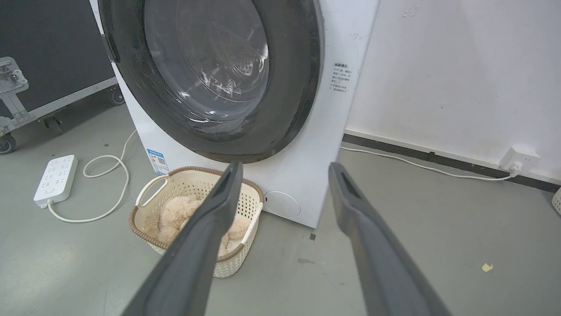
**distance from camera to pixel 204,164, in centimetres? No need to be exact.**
64

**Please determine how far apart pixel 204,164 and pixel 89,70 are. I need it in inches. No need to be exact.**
36

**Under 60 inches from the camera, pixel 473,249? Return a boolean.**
True

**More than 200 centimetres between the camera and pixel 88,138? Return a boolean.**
False

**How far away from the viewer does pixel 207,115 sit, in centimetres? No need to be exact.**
54

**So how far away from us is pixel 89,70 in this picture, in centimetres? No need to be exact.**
103

